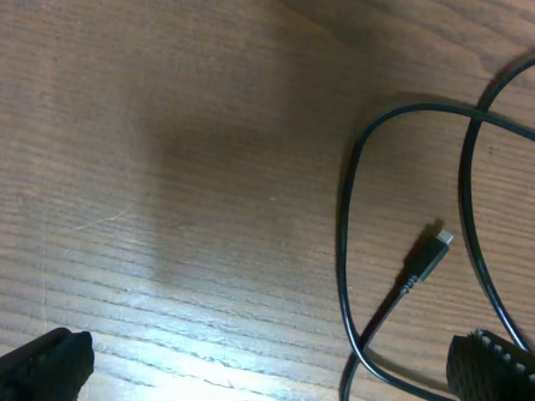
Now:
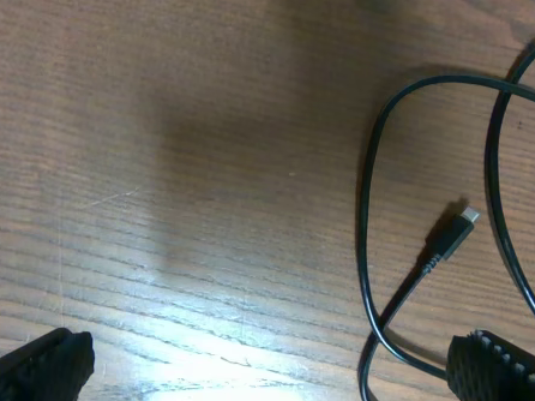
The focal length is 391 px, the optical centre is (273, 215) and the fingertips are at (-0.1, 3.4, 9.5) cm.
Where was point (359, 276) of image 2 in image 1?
[339, 297]
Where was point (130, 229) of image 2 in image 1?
[114, 254]
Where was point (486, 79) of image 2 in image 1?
[458, 107]
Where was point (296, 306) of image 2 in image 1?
[279, 328]
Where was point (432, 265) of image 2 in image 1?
[410, 286]
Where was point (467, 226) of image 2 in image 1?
[442, 248]
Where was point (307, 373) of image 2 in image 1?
[289, 394]
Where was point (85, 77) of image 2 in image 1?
[71, 105]
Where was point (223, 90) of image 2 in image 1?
[206, 118]
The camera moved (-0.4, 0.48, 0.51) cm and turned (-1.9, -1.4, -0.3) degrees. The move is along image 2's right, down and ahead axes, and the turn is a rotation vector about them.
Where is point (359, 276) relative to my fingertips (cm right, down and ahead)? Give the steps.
Same point in image 1: (339, 297)
Lens distortion: small
Corrected for the turn = (339, 297) rotated by (1.9, 1.4, 0.3) degrees = (348, 284)
Disparity in x = 348 − 359 = -11 px
Pixels from centre = 348 − 273 = 75 px
Depth = (focal length × move right − pixels from centre × move ahead) ÷ disparity = (391 × (-0.4) − 75 × 0.51) ÷ (-11) = (-156.4 − 38.25) ÷ (-11) = -194.65 ÷ (-11) = 17.7 cm
Right of the camera = (x − centre x) × depth ÷ focal length = (359 − 273) × 17.7 ÷ 391 = 3.9 cm
Down from the camera = (y − centre y) × depth ÷ focal length = (276 − 215) × 17.7 ÷ 391 = 2.8 cm
Offset = (right, down, depth) − fingertips = (3.9, 2.8, 17.7) − (-0.1, 3.4, 9.5) = (4.0, -0.6, 8.2) cm
Would closing now pinch that exact spot? no
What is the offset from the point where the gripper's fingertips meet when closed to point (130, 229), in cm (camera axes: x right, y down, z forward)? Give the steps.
Same point in image 1: (114, 254)
Lens distortion: small, but the point shifts too little to triangulate reliably
Depth ≈ 17.5 cm
Right of the camera = (x − centre x) × depth ÷ focal length = (130 − 273) × 17.5 ÷ 391 = -6.4 cm
Down from the camera = (y − centre y) × depth ÷ focal length = (229 − 215) × 17.5 ÷ 391 = 0.6 cm
Offset = (right, down, depth) − fingertips = (-6.4, 0.6, 17.5) − (-0.1, 3.4, 9.5) = (-6.3, -2.8, 8.0) cm
Would closing now pinch that exact spot? no
